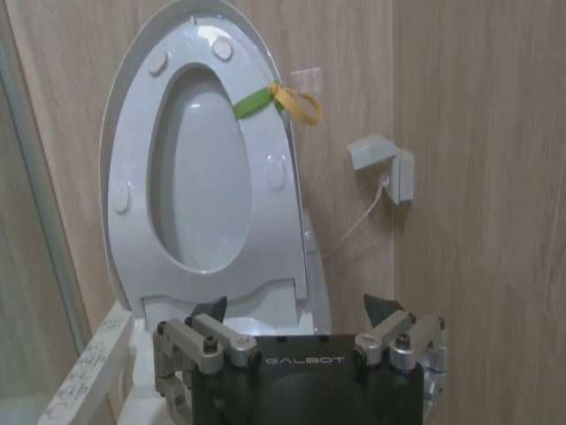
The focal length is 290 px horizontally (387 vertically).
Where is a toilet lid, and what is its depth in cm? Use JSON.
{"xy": [199, 188], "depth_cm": 60.4}
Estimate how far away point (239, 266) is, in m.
0.556
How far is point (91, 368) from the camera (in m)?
0.545
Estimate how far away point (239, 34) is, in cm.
54.9
